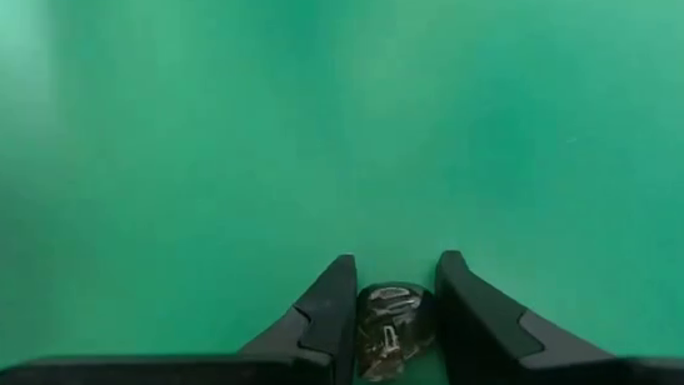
real distance pixel <318, 274> to pixel <419, 286>: 2.7 centimetres
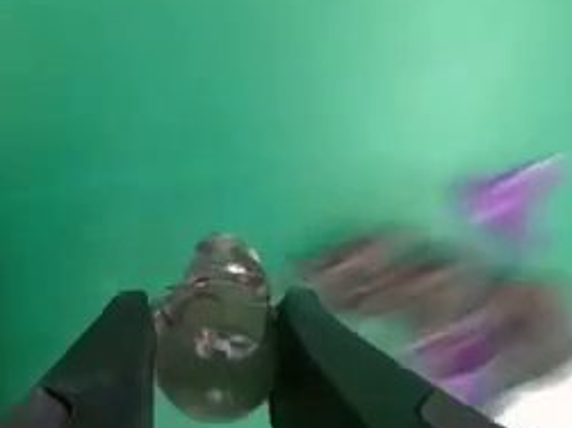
real distance pixel <119, 19> to pixel <137, 258>: 5.9 centimetres
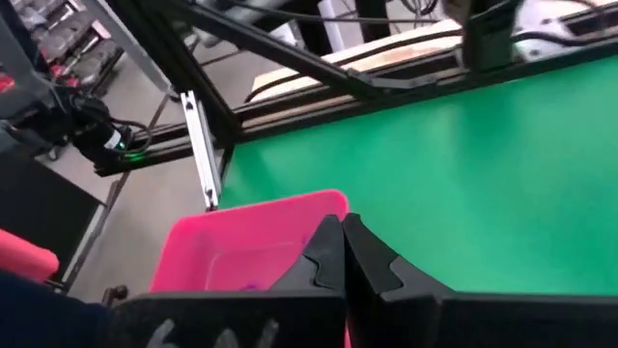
real distance pixel <461, 210> to pixel <330, 165>: 16.4 centimetres
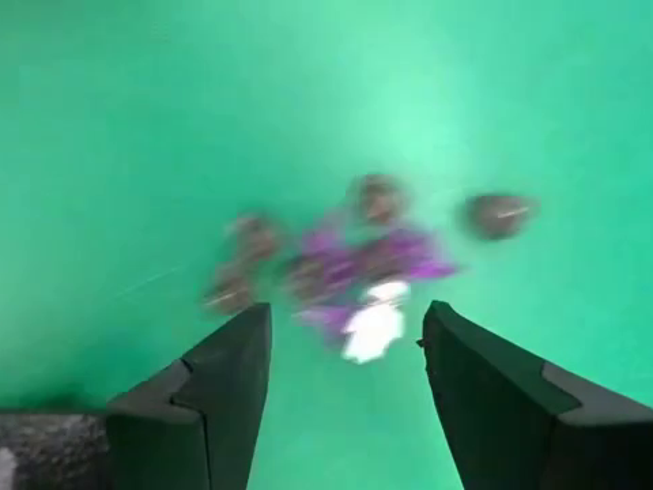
real distance pixel <336, 37> to pixel <475, 94>: 6.6 centimetres
